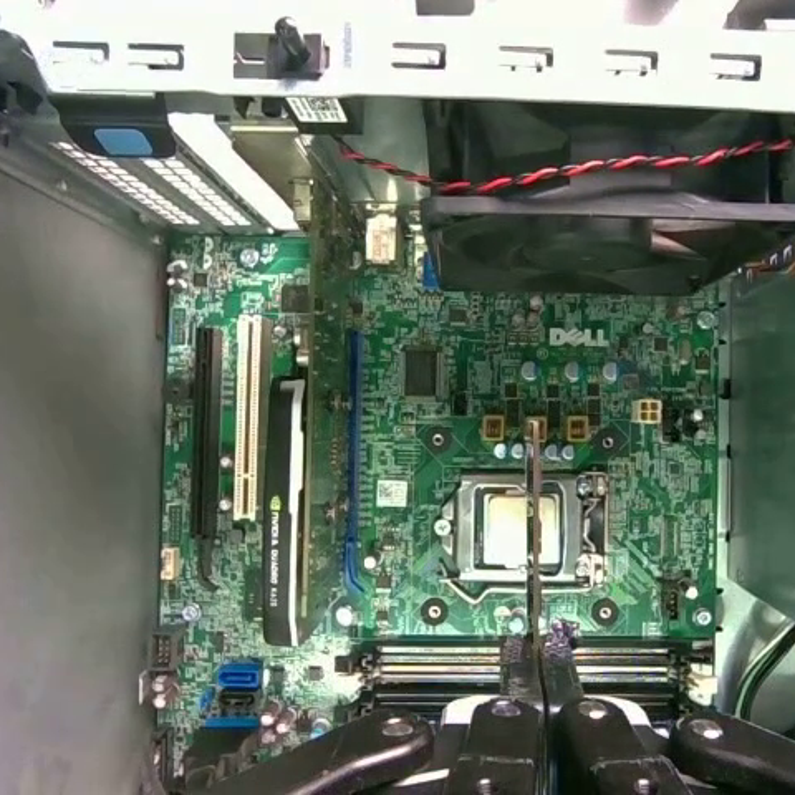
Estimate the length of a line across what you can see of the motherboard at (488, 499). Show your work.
True size: about 24.3 cm
Edge pixels: (164, 495), (715, 503)
Size in pixels = sqrt((715 - 164)^2 + (503 - 495)^2) = 551 px
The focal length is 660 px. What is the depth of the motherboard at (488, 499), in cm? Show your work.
Distance = focal length * true size / size in pixels = 660 * 24.3 / 551 = 29.1 cm
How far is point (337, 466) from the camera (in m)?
0.255
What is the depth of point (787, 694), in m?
0.301
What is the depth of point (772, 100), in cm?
13.7
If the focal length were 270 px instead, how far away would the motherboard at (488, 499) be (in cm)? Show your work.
Distance = focal length * true size / size in pixels = 270 * 24.3 / 551 = 11.9 cm
